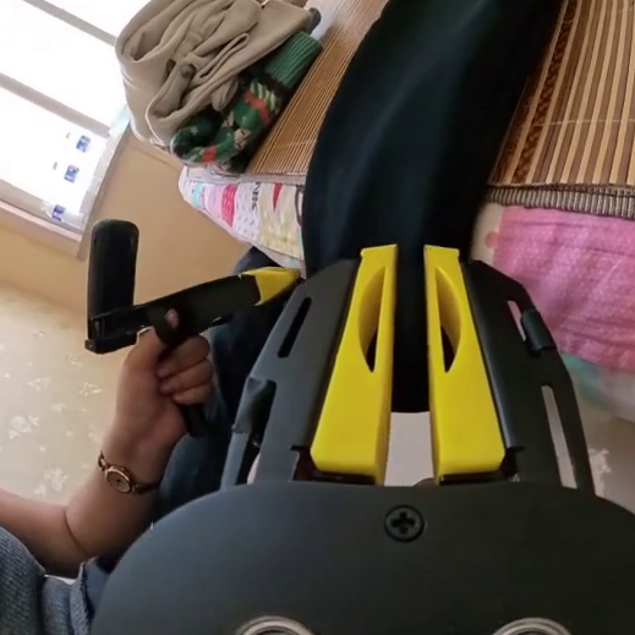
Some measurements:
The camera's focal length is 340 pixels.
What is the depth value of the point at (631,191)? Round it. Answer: Approx. 4 inches.
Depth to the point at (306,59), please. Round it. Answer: Approx. 16 inches.
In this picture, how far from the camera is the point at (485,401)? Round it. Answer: Approx. 3 inches.
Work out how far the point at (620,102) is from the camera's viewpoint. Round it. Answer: Approx. 4 inches.
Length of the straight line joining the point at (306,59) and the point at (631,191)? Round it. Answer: Approx. 19 inches.
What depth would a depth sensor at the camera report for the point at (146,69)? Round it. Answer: Approx. 14 inches.
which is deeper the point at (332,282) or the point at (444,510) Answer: The point at (332,282).
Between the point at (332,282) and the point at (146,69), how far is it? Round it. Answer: Approx. 18 inches.
